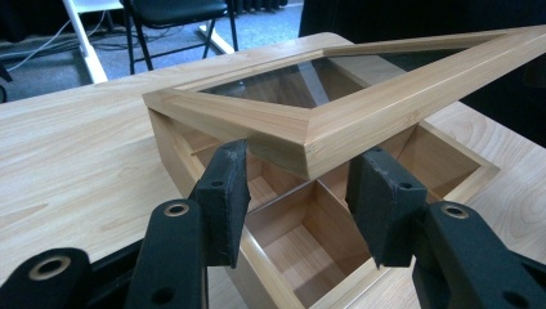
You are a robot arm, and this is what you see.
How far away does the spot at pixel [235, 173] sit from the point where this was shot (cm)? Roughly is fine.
8 cm

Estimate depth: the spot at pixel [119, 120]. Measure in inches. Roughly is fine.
14 in

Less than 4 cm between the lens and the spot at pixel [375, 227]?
No

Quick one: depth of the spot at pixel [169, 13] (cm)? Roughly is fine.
106 cm

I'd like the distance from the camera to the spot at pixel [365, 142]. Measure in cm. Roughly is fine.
10 cm

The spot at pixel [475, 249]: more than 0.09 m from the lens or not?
No

